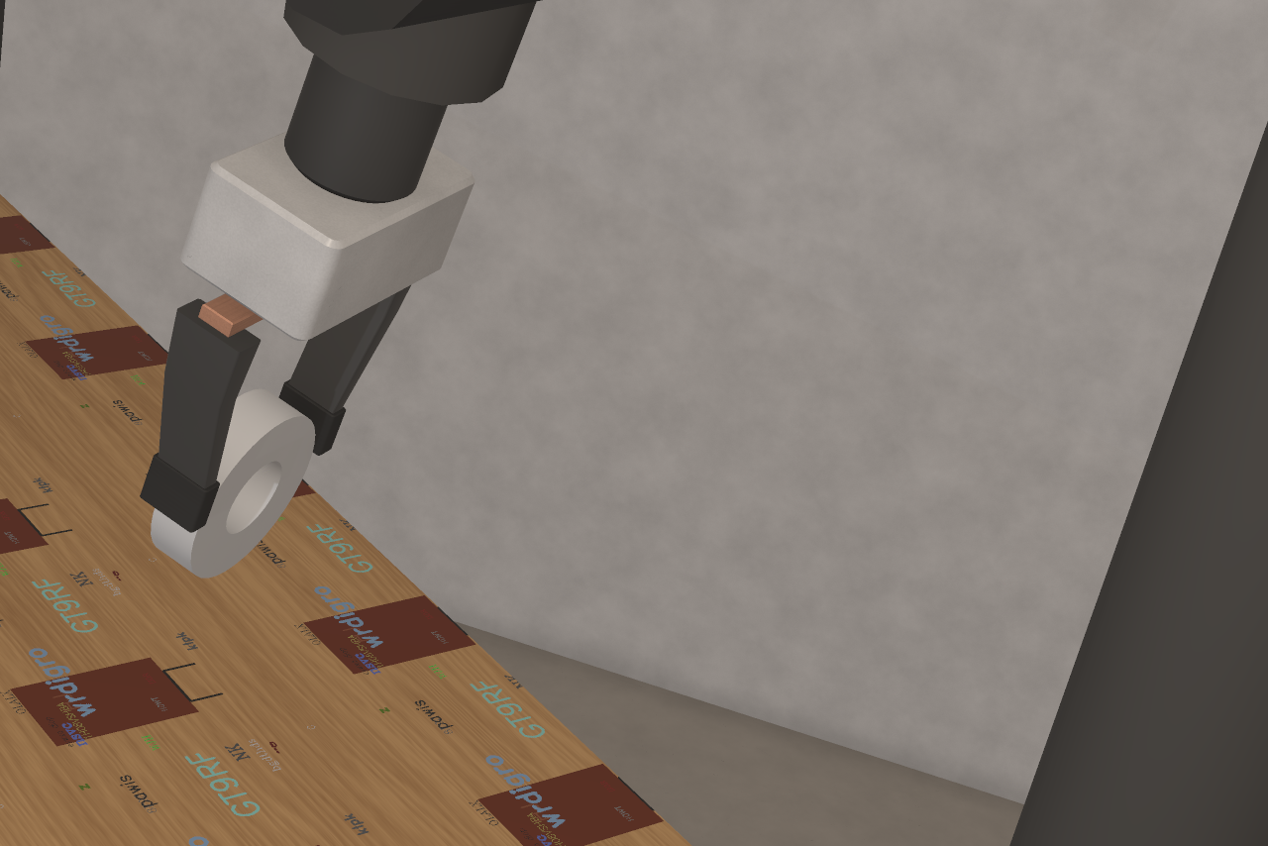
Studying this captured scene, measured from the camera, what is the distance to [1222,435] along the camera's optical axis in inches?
26.17

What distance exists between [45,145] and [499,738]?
1.87 meters

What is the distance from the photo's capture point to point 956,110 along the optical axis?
8.900 ft

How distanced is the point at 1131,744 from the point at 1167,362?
2.10m

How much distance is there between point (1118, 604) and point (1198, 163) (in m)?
2.03

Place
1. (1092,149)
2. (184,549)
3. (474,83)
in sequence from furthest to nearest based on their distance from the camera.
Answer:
(1092,149) > (184,549) > (474,83)

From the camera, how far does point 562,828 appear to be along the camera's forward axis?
128.0 cm

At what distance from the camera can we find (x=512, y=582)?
309.5 cm

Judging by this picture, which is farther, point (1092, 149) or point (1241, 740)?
point (1092, 149)

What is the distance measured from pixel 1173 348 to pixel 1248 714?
2107 mm

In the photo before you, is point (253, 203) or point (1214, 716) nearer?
point (1214, 716)

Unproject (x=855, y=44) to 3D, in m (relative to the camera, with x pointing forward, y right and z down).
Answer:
(2.715, 0.226, -0.387)

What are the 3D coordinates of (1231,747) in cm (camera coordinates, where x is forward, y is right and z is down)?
(69.1, 15.5, 8.4)

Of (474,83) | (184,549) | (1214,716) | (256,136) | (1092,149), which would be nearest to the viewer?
(1214,716)

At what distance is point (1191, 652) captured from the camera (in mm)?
685

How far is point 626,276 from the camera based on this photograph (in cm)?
289.5

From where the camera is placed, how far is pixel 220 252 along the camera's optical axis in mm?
893

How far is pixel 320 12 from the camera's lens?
83.3cm

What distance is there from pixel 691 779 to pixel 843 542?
0.31 m

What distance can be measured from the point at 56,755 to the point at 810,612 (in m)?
1.80

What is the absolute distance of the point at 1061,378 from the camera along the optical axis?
2797 millimetres

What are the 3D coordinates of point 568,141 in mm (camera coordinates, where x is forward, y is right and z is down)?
(2850, -71, -302)

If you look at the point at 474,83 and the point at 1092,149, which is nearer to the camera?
the point at 474,83
